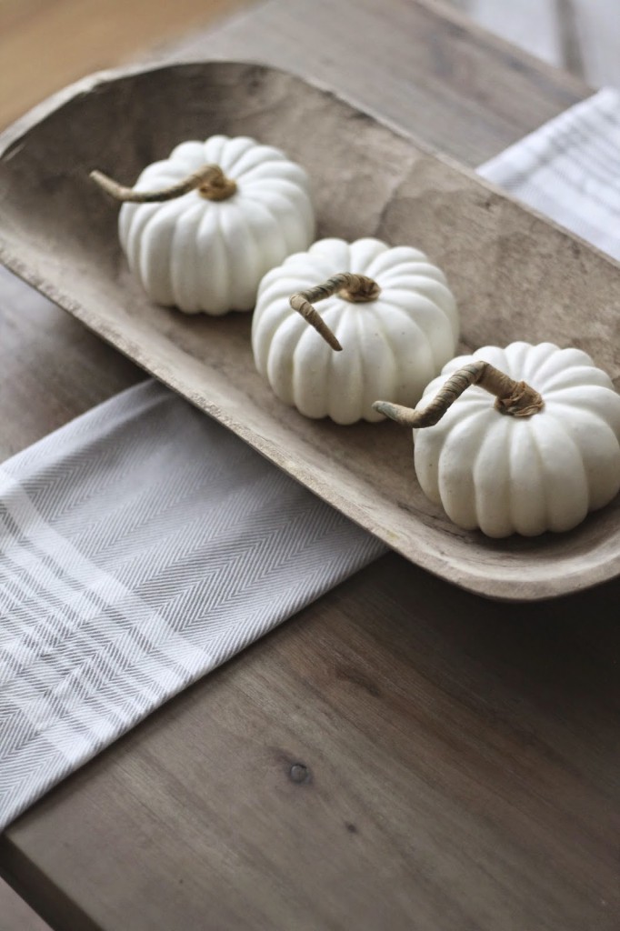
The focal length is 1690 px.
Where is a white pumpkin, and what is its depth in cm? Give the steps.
Location: (212, 222)
Edge pixels: (128, 259), (307, 181)
Size in the image = √((307 - 128)² + (259 - 181)²) = 195 px
True size ≈ 9.6 cm
Depth = focal length · true size / size in the image = 1690 · 9.6 / 195 = 83.2 cm
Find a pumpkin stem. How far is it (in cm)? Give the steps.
Location: (455, 389)
Edge pixels: (375, 410), (536, 391)
Size in the image = √((536 - 375)² + (410 - 391)²) = 162 px
True size ≈ 6.7 cm
Depth = focal length · true size / size in the image = 1690 · 6.7 / 162 = 69.9 cm
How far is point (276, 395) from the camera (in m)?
0.799
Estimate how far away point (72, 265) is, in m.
0.861
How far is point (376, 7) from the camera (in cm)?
102.2
